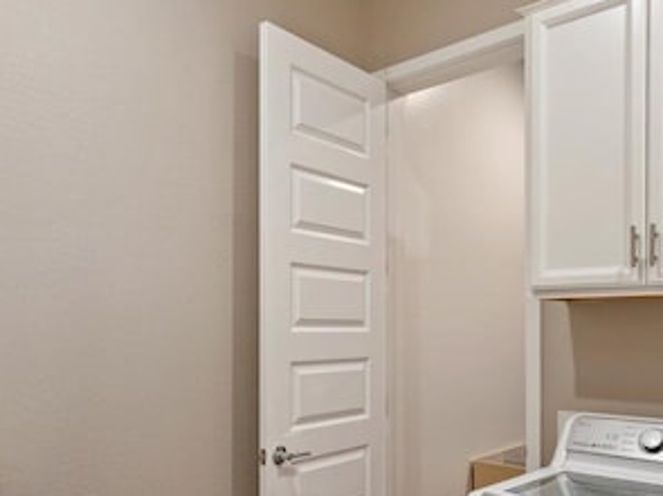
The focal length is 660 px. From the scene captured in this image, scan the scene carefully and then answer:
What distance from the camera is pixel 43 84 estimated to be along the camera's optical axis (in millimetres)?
1917

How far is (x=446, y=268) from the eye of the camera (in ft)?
10.6

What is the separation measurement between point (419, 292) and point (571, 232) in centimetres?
125

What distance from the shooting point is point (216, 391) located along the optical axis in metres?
2.23

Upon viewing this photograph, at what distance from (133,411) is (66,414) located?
8.1 inches

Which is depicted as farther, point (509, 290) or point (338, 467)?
point (509, 290)

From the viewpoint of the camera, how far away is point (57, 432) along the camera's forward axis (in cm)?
183

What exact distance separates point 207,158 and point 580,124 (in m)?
1.20

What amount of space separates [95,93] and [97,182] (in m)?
0.26

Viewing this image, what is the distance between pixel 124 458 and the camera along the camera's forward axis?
1.97 m

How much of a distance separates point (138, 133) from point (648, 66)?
1481 mm

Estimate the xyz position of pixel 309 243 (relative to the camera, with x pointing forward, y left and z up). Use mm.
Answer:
(2341, 72, 7)

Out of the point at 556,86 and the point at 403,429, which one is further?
the point at 403,429

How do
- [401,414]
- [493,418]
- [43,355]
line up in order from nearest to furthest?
[43,355]
[401,414]
[493,418]

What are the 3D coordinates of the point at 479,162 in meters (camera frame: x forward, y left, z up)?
(3.53, -0.80, 0.44)

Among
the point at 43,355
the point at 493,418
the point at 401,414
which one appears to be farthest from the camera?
the point at 493,418

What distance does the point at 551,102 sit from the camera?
1.93 m

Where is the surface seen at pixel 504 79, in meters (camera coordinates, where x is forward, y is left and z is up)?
(3.71, -0.98, 0.92)

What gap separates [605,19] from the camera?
184 centimetres

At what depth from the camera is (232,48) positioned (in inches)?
94.6

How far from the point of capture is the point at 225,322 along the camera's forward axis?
7.46ft

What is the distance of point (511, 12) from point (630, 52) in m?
0.74
